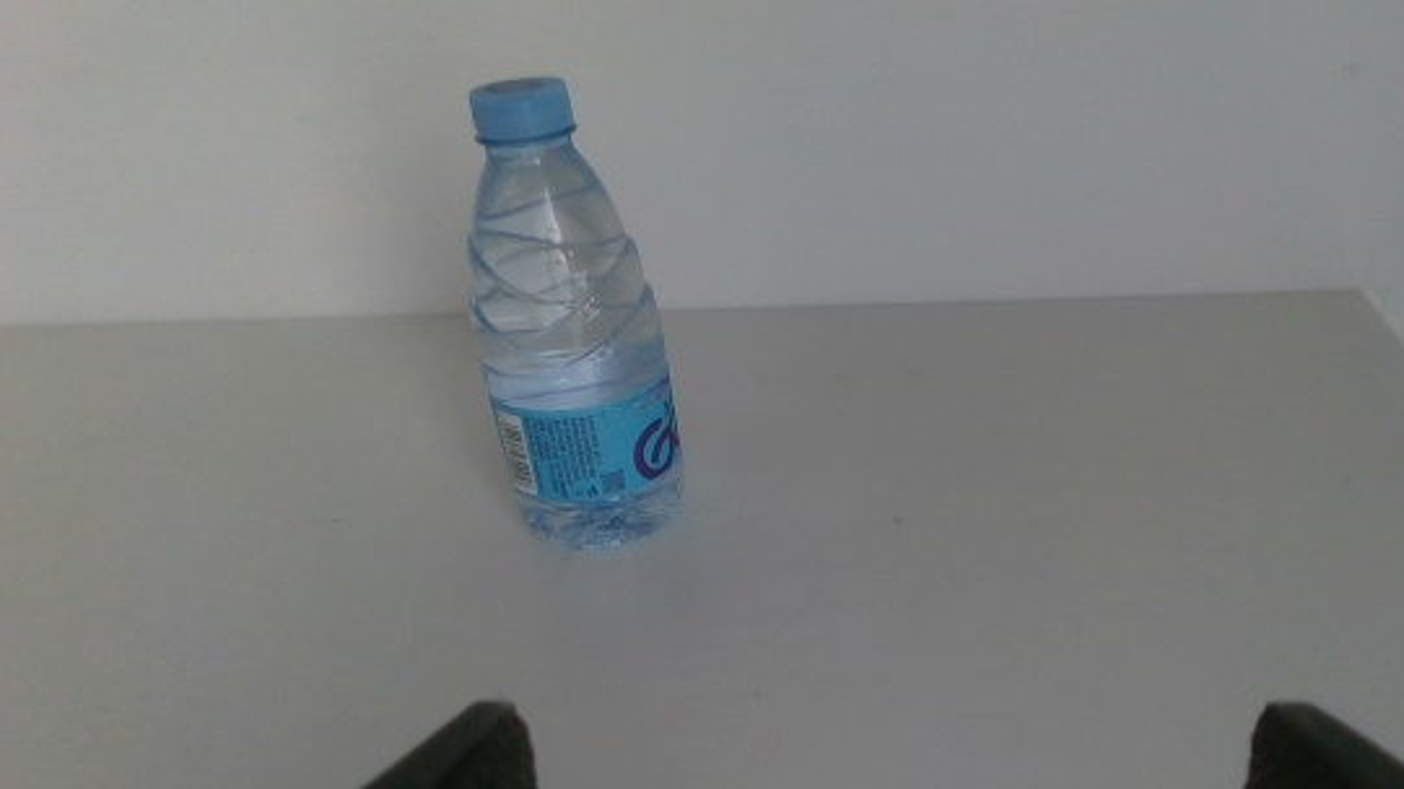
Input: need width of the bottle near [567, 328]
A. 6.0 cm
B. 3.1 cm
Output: A
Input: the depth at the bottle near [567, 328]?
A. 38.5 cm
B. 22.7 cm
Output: A
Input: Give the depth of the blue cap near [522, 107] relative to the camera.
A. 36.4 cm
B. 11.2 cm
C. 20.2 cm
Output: A
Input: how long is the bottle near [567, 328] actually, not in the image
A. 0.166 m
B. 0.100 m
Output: A
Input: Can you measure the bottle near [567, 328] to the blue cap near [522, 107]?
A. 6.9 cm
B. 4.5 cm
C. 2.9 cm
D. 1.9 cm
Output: A
